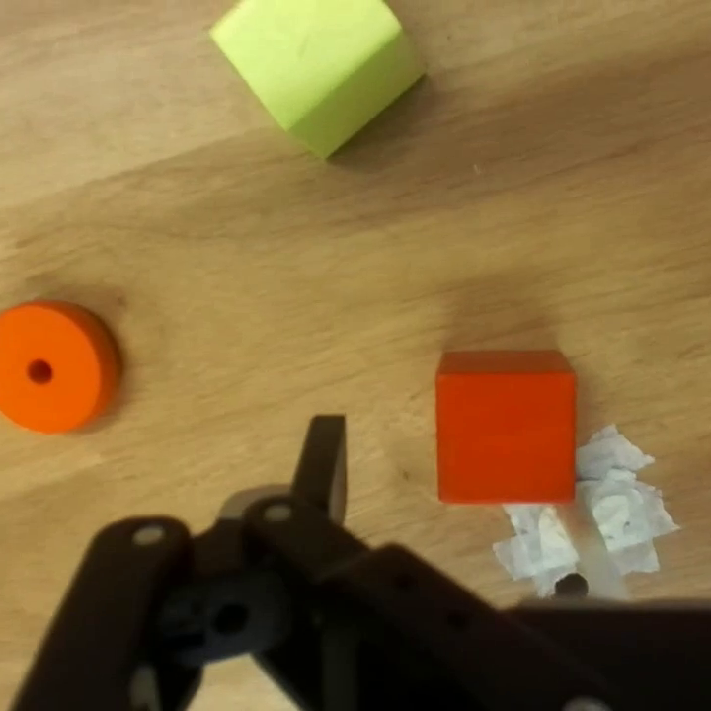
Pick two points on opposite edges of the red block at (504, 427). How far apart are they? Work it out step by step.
True size ≈ 3.2 cm
Edges: (435, 427), (575, 427)
Size in the image = 575 - 435 = 140 px
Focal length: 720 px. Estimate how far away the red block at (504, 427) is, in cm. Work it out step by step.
Depth = focal length × true size / size in the image = 720 × 3.2 / 140 = 16.5 cm
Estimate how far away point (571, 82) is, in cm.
17.8
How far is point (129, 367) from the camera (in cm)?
20.4
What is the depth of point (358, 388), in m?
0.20
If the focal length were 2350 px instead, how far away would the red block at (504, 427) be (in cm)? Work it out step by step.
Depth = focal length × true size / size in the image = 2350 × 3.2 / 140 = 53.7 cm
